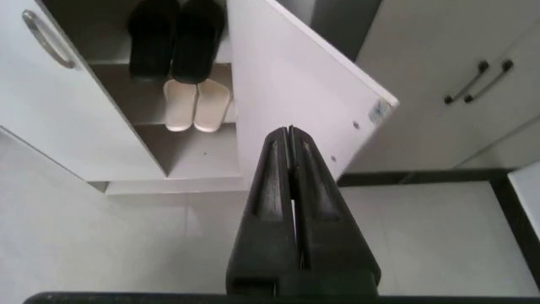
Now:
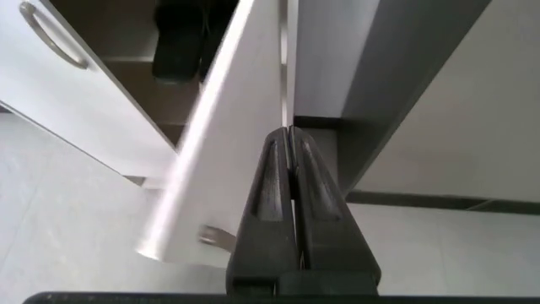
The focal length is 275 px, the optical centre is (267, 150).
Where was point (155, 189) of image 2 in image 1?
[120, 194]
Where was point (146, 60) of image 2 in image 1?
[121, 62]
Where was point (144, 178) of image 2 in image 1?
[108, 183]
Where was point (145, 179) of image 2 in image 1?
[108, 184]
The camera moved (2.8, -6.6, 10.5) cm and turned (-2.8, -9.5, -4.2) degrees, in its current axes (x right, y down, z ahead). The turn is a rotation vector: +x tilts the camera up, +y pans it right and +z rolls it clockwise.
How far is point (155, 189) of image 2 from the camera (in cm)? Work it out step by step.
Match in image 1: (120, 194)
Lens distortion: small
Without the rotation = (120, 194) rotated by (2.8, 9.5, 4.2) degrees = (173, 169)
Parallax in y = 169 - 189 = -20 px
Pixels from centre = 169 - 150 = 19 px
Depth = (focal length · move down - pixels from centre · move ahead) / parallax = (275 · (-6.6) - 19 · 10.5) / (-20) = (-1815 - 199.5) / (-20) = -2014.5 / (-20) = 100.7 cm
